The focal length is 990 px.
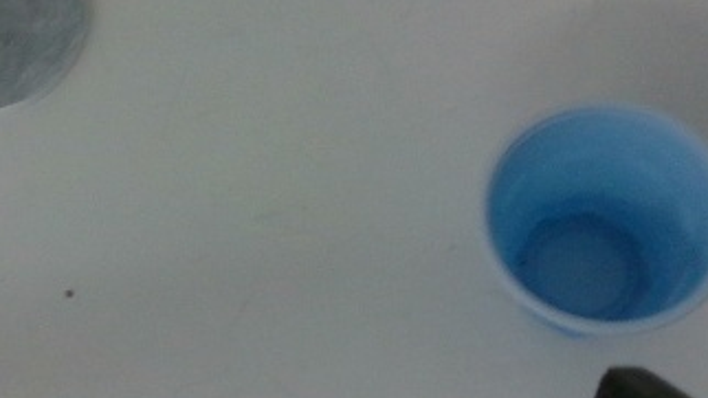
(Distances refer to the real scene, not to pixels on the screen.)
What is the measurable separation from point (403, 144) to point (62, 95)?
149 mm

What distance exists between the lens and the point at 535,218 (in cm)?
36.6

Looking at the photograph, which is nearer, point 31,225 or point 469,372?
point 469,372

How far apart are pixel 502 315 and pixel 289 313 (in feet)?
0.253

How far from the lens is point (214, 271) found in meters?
0.385

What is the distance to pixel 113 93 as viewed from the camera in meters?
0.416

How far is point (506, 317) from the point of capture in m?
0.368

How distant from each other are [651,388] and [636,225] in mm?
254

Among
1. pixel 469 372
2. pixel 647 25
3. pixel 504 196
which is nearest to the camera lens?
pixel 504 196

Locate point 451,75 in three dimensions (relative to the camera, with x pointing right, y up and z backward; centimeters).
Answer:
(3.8, 4.9, -40.1)

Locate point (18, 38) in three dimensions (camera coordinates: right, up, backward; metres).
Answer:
(-0.147, 0.071, -0.423)

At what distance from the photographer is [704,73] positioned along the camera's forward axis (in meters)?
0.389

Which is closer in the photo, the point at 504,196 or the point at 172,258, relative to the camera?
the point at 504,196

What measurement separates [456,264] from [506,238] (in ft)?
0.107

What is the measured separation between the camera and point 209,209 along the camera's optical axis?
393 mm

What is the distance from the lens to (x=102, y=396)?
373 mm

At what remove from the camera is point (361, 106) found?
0.401 metres

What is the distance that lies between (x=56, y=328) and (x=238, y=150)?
0.336 feet

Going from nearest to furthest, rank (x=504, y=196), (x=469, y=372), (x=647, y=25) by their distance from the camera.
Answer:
(x=504, y=196)
(x=469, y=372)
(x=647, y=25)

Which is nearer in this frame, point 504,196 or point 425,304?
point 504,196

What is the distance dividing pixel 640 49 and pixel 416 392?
155 mm

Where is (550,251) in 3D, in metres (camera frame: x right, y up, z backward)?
(0.070, -0.019, -0.373)

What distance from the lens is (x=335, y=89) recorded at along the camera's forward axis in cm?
40.4
